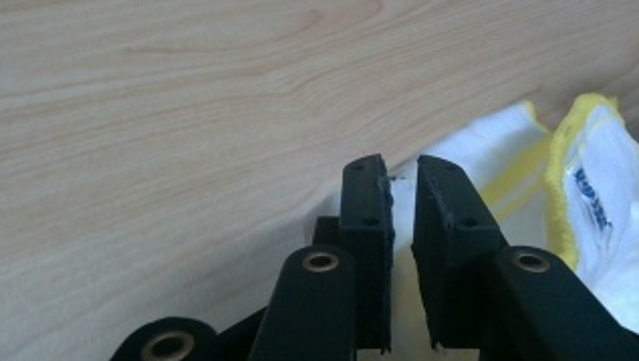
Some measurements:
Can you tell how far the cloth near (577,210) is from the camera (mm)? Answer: It's roughly 112 millimetres from the lens.
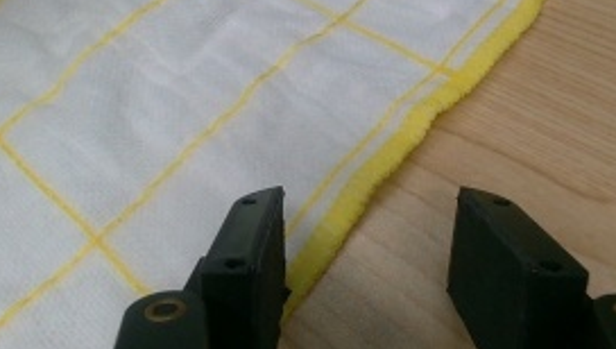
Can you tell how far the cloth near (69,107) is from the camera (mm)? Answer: It's roughly 143 millimetres from the lens.
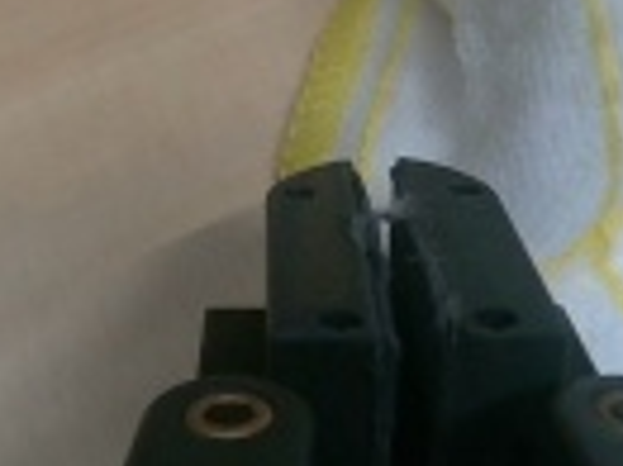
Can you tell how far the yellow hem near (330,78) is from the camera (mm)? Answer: It's roughly 128 millimetres from the lens.
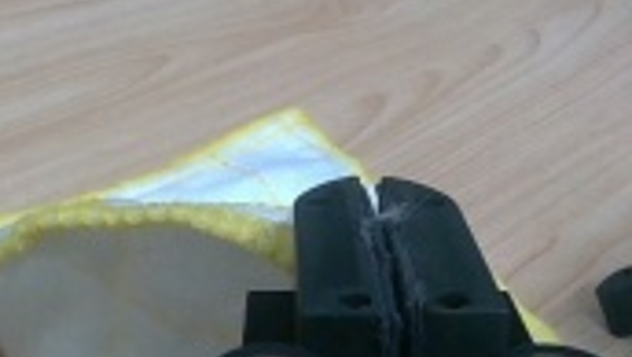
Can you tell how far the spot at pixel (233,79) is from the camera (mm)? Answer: It's roughly 330 millimetres from the lens.
